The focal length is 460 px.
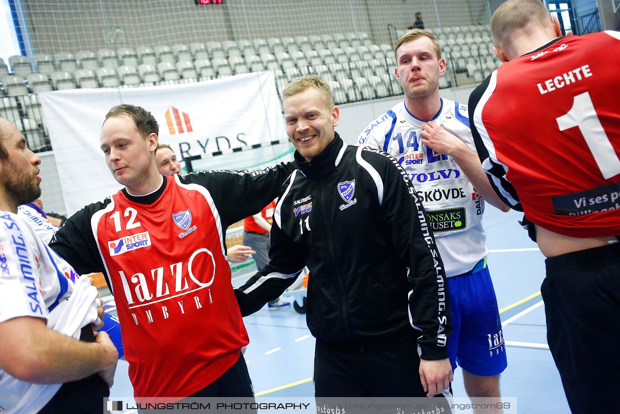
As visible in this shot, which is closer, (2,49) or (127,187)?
(127,187)

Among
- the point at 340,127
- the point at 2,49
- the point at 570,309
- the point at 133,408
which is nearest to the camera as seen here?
the point at 570,309

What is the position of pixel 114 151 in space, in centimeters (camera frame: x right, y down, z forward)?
(-88, -25, 208)

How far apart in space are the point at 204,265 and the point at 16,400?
86cm

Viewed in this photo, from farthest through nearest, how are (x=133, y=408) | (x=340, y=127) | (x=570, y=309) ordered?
1. (x=340, y=127)
2. (x=133, y=408)
3. (x=570, y=309)

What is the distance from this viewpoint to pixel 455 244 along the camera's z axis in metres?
2.46

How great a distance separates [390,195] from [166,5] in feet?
38.8

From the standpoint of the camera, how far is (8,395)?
4.48 feet

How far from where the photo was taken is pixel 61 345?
1276 millimetres

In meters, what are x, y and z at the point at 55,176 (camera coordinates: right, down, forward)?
(-4.31, -0.52, 7.78)

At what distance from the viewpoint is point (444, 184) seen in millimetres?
2480

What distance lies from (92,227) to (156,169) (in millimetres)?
393

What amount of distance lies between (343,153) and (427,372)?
98 centimetres

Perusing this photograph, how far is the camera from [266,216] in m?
6.74

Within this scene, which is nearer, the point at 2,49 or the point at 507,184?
the point at 507,184

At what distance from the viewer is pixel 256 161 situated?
355 inches

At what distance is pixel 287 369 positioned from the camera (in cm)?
425

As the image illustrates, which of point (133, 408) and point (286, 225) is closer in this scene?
point (286, 225)

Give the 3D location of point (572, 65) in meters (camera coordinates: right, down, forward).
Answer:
(0.93, -0.50, 1.63)

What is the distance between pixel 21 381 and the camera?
1.35 meters

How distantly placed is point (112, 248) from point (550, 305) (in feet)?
6.00

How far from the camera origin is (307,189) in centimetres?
212

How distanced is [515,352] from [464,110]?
2144 mm
